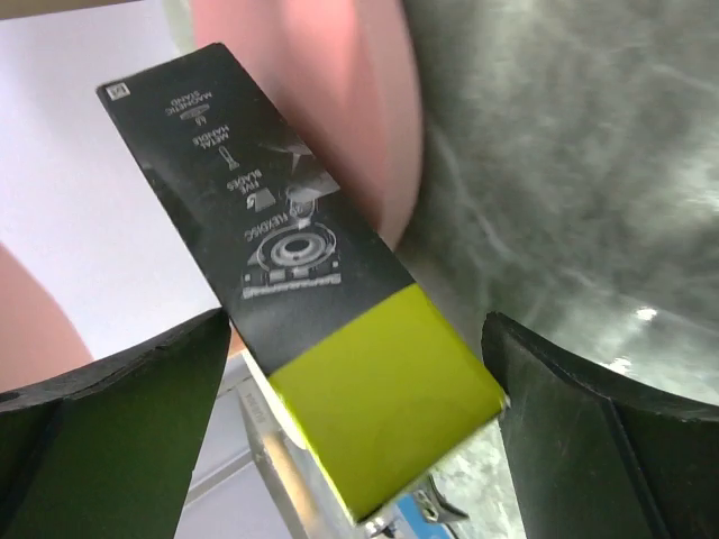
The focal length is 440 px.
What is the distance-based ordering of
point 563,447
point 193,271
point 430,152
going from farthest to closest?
point 193,271, point 430,152, point 563,447

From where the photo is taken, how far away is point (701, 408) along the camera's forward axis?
0.07 meters

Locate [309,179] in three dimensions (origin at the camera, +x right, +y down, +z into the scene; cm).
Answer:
(-1.9, -2.8, 14.3)

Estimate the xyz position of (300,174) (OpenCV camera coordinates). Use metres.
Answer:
(-0.022, -0.030, 0.143)

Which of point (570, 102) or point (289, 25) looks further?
point (289, 25)

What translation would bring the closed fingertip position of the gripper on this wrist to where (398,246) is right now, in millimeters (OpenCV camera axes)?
(21, -29, 78)

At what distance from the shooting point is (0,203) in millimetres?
423

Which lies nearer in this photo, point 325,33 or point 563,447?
point 563,447

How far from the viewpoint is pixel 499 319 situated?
0.14 metres

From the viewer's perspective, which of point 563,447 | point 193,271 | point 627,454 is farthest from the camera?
point 193,271

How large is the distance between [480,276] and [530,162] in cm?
5.8

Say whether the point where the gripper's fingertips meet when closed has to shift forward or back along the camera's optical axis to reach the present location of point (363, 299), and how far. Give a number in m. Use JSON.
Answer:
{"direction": "back", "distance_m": 0.027}

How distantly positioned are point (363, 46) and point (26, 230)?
474 millimetres

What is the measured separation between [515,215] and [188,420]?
0.12 metres

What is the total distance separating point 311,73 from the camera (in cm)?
16.7

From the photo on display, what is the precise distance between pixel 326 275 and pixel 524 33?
87 millimetres

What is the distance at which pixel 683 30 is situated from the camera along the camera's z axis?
0.09 metres

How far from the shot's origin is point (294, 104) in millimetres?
189

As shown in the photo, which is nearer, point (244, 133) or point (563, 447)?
point (563, 447)

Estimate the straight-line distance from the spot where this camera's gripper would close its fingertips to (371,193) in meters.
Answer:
0.05

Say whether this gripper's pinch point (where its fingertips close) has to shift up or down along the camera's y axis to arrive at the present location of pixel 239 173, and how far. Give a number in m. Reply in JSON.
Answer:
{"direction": "up", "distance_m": 0.049}

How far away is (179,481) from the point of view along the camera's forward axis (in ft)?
0.37

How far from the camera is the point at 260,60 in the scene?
197mm

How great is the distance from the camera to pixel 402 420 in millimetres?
109

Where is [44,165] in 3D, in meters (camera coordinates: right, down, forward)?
(-0.316, -0.099, 0.425)

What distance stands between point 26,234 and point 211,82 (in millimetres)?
419
